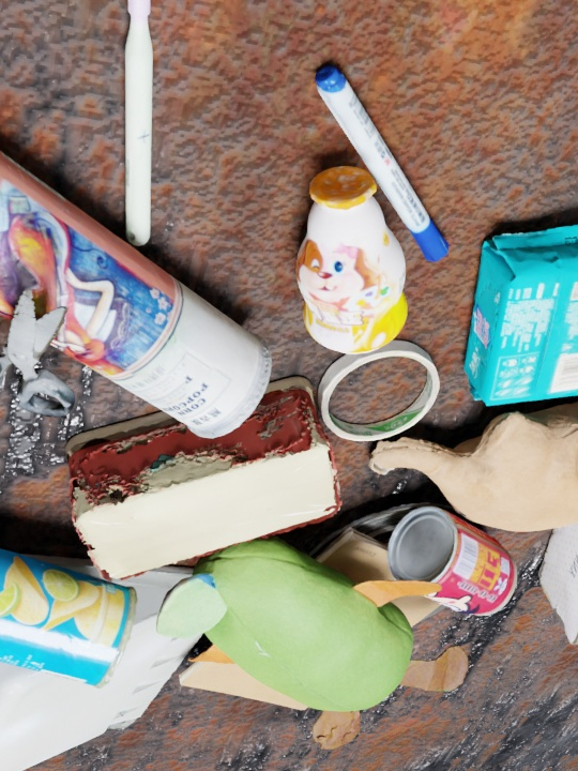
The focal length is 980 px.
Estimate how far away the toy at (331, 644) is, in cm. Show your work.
Endpoints: (182, 675), (465, 673)
Physical span ≈ 21.2 cm
Span in the image = √((465 − 182)² + (675 − 673)²) = 283 px
Depth = focal length × physical span / span in the image = 980 × 21.2 / 283 = 73.4 cm
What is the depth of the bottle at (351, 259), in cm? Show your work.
Endpoints: (348, 165), (354, 354)
Physical span ≈ 10.8 cm
Span in the image = √((354 − 348)² + (354 − 165)²) = 189 px
Depth = focal length × physical span / span in the image = 980 × 10.8 / 189 = 56.0 cm
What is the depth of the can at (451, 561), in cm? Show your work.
Endpoints: (391, 531), (510, 600)
Physical span ≈ 10.8 cm
Span in the image = √((510 − 391)² + (600 − 531)²) = 138 px
Depth = focal length × physical span / span in the image = 980 × 10.8 / 138 = 76.7 cm
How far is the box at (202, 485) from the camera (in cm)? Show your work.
Endpoints: (71, 516), (330, 446)
Physical span ≈ 17.7 cm
Span in the image = √((330 − 71)² + (516 − 446)²) = 268 px
Depth = focal length × physical span / span in the image = 980 × 17.7 / 268 = 64.7 cm
